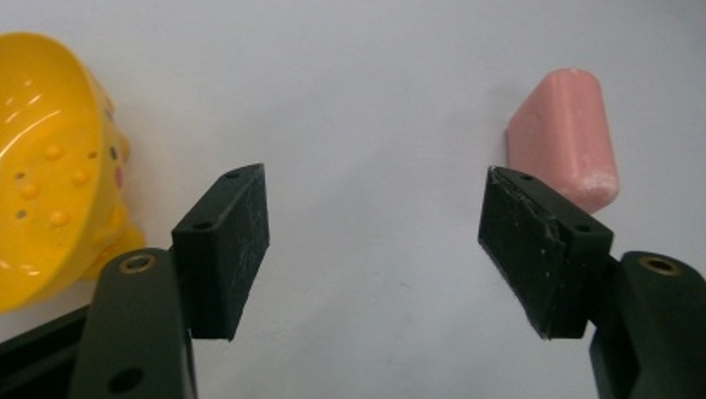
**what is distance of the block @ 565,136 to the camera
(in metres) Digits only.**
0.177

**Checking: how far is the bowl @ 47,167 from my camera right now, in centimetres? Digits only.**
17.6

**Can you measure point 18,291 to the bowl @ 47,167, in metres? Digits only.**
0.066

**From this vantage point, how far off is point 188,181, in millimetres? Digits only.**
205

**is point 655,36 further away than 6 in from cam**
yep

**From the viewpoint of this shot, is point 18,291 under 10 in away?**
yep

